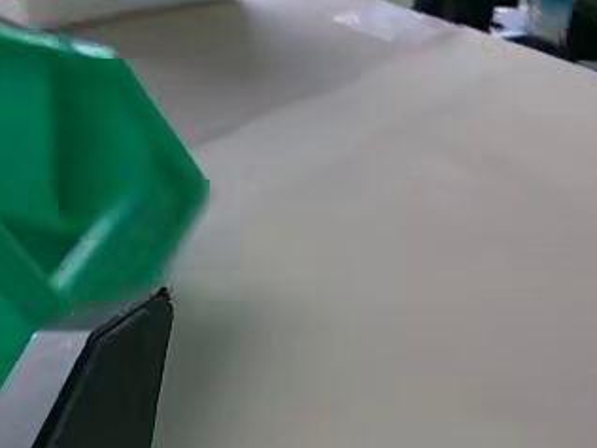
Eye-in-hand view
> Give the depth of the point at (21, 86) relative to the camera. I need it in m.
0.28 metres.
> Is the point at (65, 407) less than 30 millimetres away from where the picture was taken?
No.
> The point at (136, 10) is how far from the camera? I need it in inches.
21 inches.
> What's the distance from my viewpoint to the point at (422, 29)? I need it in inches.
26 inches.
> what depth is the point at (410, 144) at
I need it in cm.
43 centimetres.
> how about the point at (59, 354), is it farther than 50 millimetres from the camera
Yes.
